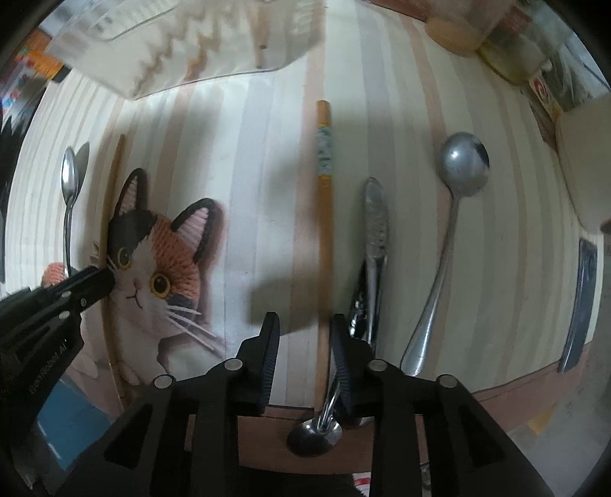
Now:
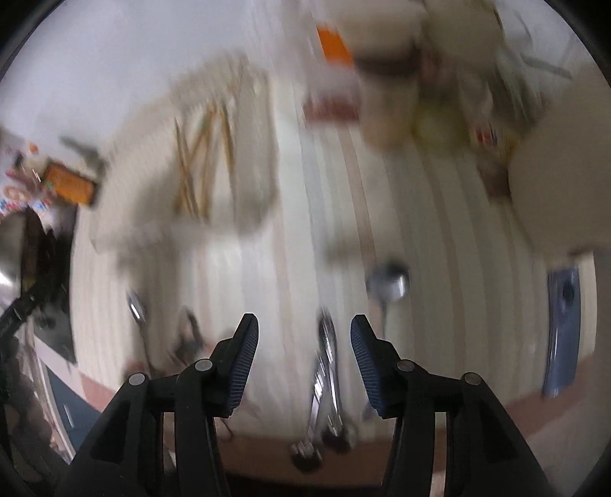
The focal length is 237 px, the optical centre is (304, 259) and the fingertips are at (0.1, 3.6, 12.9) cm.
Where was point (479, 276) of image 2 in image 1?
[538, 202]
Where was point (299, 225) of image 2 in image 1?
[349, 68]
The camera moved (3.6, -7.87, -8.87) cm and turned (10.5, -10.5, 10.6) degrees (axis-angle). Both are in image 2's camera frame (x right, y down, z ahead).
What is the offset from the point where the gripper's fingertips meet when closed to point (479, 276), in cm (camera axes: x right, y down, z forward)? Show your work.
In image 1: (538, 202)
Lens distortion: too large to triangulate
Depth by eye: about 17.8 cm
Right of the camera: about 16.6 cm
Down from the camera: about 1.6 cm
From the fingertips = (right, down, depth) - fingertips = (16.6, 1.6, 17.8) - (0.1, 3.6, 12.9) = (16.5, -2.0, 4.9) cm
If I closed now, would that point be between the fingertips? no
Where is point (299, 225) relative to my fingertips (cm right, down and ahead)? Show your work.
In image 1: (349, 68)
Lens distortion: too large to triangulate
Depth by eye: about 22.4 cm
Right of the camera = (x - centre x) * depth / focal length = (299 - 304) * 22.4 / 237 = -0.5 cm
Down from the camera = (y - centre y) * depth / focal length = (225 - 259) * 22.4 / 237 = -3.2 cm
From the fingertips = (right, down, depth) - fingertips = (-0.5, -3.2, 22.4) - (0.1, 3.6, 12.9) = (-0.6, -6.8, 9.5) cm
If I closed now, would that point be between the fingertips? no
